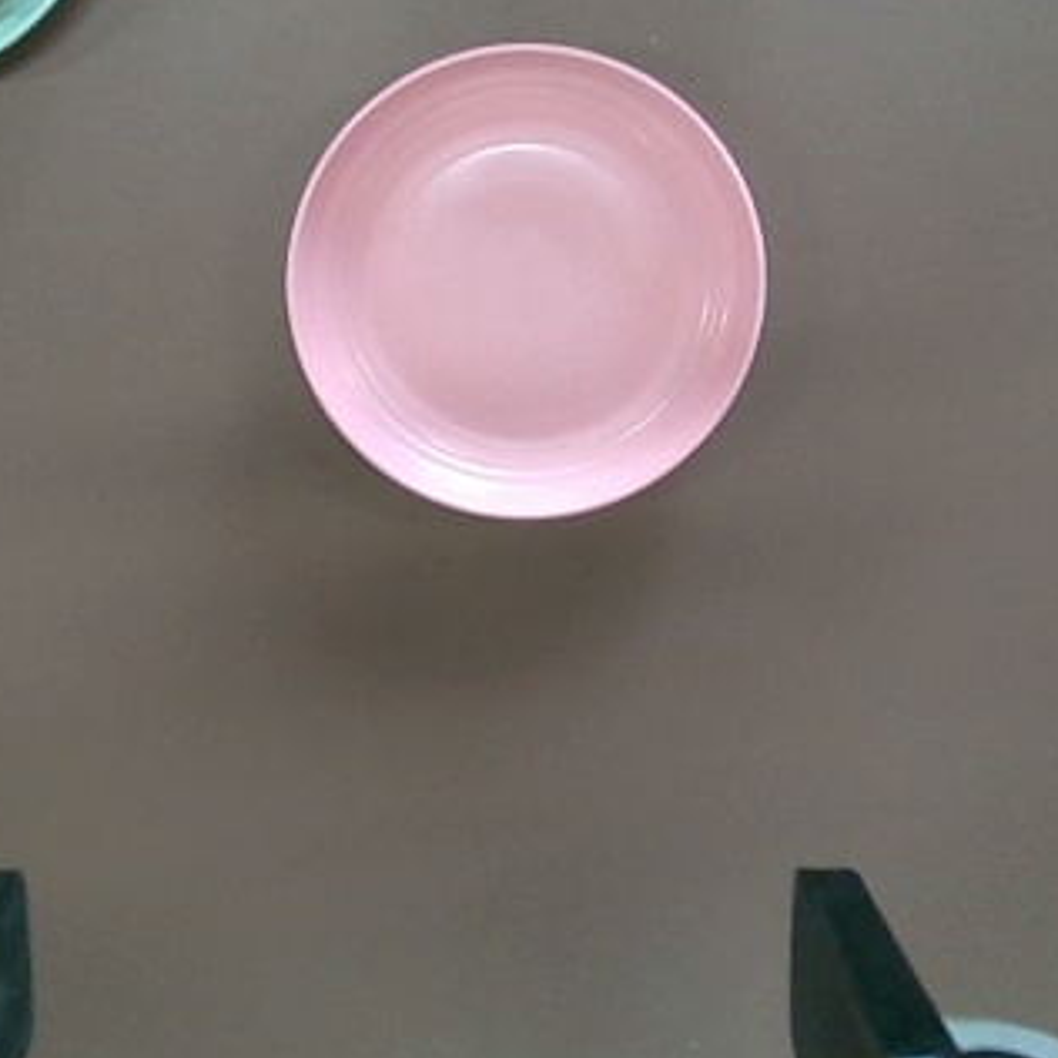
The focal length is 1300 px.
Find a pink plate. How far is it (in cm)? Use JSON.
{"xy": [527, 279], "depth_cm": 55.8}
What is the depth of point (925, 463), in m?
0.58
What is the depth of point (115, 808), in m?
0.61
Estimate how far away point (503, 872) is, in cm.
62.2
